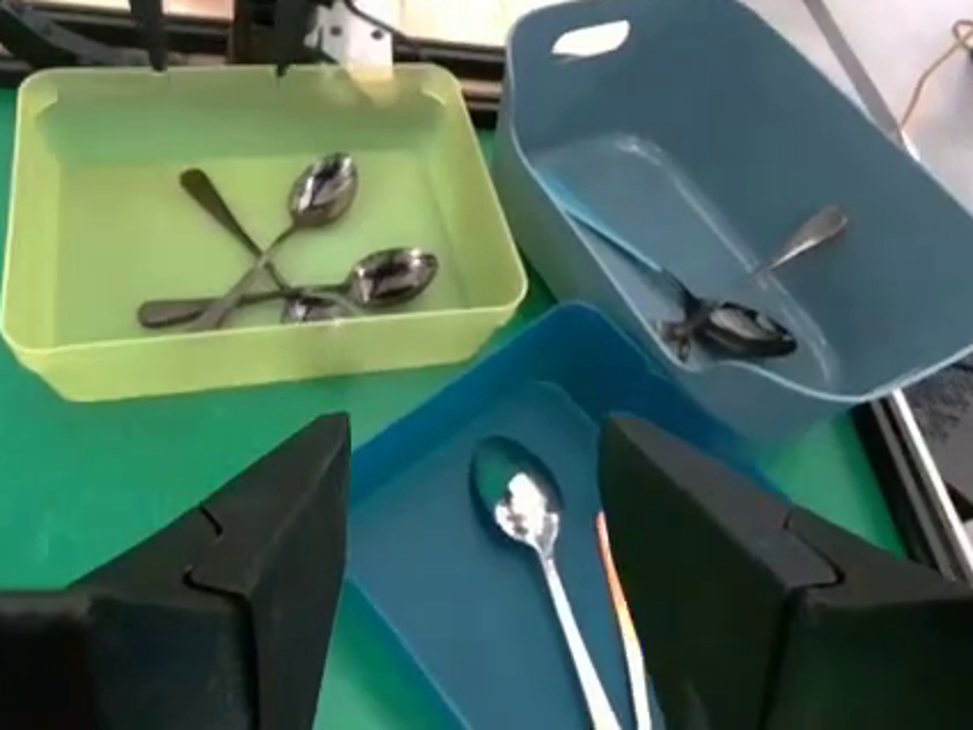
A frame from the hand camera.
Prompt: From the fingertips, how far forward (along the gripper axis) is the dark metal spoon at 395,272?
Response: 0.320 m

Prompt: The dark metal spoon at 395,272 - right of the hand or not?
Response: no

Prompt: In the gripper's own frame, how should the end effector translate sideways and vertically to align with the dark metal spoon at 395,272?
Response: left 0.011 m, down 0.072 m

